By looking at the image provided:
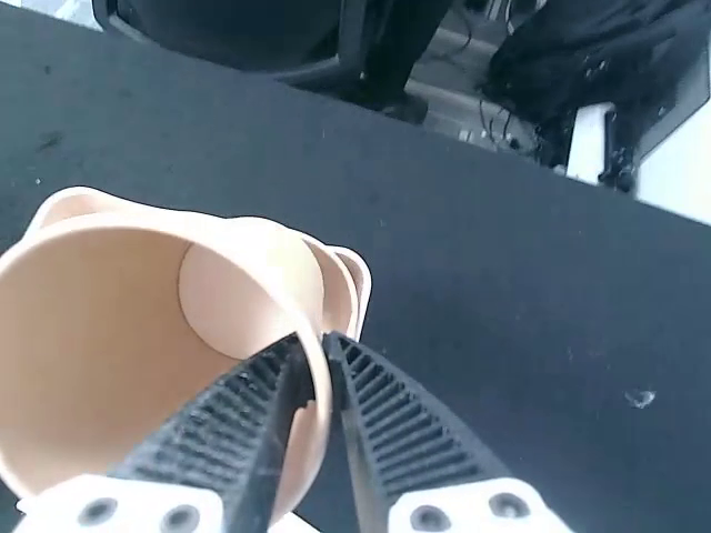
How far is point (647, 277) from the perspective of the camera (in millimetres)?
394

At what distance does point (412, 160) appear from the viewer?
42.0 cm

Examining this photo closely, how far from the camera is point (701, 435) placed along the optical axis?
0.36 meters

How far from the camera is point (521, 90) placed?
3.019ft

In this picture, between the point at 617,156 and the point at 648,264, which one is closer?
the point at 648,264

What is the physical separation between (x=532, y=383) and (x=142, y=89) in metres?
0.39

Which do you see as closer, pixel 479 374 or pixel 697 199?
pixel 479 374

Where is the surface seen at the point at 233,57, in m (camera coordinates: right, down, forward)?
(-0.154, -0.271, 0.677)

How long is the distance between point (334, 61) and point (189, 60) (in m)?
0.30

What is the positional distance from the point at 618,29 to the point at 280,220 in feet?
2.28

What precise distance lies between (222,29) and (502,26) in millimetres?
643

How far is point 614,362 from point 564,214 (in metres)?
0.12

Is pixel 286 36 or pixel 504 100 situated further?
pixel 504 100

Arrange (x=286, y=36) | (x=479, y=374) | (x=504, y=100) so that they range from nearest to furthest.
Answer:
1. (x=479, y=374)
2. (x=286, y=36)
3. (x=504, y=100)

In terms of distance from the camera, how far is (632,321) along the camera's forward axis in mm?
382

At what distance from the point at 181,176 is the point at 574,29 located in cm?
71.4

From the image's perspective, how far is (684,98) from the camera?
0.76 m

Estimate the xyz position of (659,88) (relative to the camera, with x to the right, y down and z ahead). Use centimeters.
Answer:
(48.7, -26.9, 79.4)

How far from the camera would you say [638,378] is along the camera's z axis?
0.37m

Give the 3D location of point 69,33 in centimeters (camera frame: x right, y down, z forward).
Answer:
(-24.9, -20.1, 44.9)

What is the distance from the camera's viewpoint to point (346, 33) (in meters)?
0.67

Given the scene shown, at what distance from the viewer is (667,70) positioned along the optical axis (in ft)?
2.56

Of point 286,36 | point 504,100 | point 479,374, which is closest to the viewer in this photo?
point 479,374
